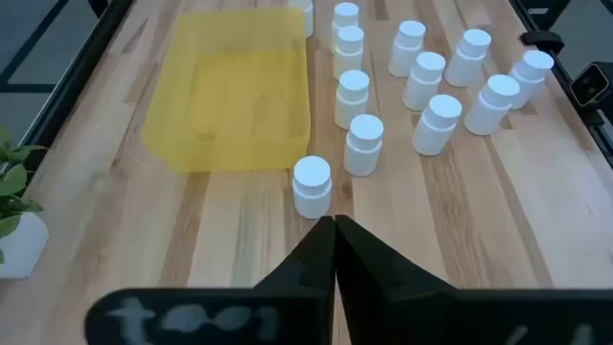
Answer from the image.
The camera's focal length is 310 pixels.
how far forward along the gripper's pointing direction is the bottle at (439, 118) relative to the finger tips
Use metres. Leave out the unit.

0.25

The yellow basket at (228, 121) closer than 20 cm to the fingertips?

No

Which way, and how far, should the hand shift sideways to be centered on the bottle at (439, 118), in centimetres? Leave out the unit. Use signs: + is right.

+13

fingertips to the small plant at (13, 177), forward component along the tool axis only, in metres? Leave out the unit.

0.15

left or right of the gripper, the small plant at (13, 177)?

left

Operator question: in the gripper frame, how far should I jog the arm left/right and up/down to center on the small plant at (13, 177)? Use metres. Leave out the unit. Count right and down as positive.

-0.27, +0.04

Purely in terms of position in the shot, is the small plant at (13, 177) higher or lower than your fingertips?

Higher

